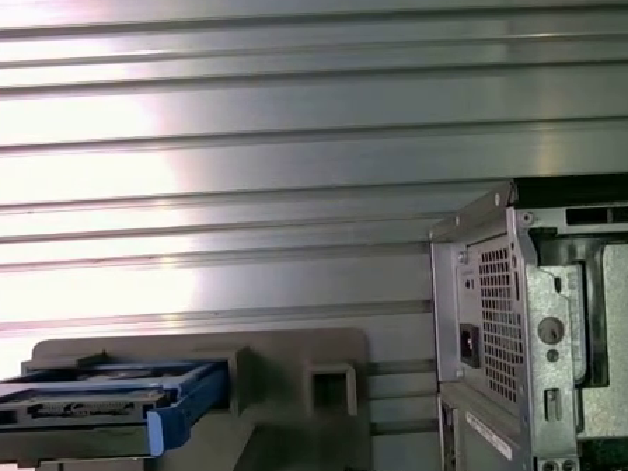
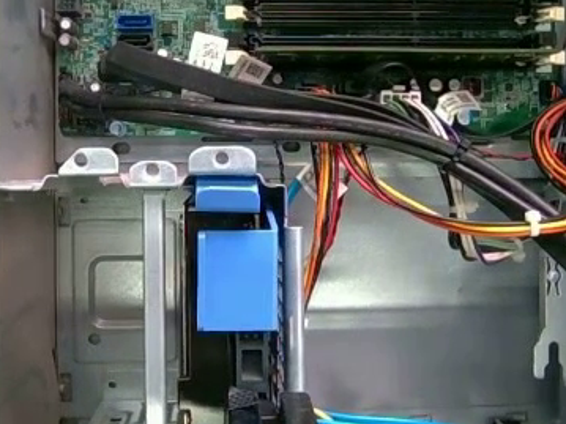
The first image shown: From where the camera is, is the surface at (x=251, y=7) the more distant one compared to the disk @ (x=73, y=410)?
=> Yes.
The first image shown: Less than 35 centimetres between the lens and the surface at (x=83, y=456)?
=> Yes.
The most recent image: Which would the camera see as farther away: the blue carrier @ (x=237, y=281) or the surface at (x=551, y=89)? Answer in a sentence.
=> Of the two, the blue carrier @ (x=237, y=281) and the surface at (x=551, y=89), the farther is the surface at (x=551, y=89).
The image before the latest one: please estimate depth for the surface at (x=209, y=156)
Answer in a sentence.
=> The z-distance from the camera to the surface at (x=209, y=156) is 38.2 centimetres.
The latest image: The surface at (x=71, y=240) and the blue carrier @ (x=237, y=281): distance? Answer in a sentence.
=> A string stretched from the surface at (x=71, y=240) to the blue carrier @ (x=237, y=281) would measure 17.0 centimetres.
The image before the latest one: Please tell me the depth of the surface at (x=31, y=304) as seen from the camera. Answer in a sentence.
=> Along the camera's viewing axis, the surface at (x=31, y=304) is 37.4 centimetres out.
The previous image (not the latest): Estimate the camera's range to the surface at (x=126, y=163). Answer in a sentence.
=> The distance between the lens and the surface at (x=126, y=163) is 38.2 centimetres.
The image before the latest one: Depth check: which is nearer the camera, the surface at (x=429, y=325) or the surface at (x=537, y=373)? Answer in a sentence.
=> Checking the surface at (x=429, y=325) against the surface at (x=537, y=373), the one with less depth is the surface at (x=537, y=373).
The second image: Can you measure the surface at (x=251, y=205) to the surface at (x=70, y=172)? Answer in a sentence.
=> distance from the surface at (x=251, y=205) to the surface at (x=70, y=172) is roughly 4.7 centimetres
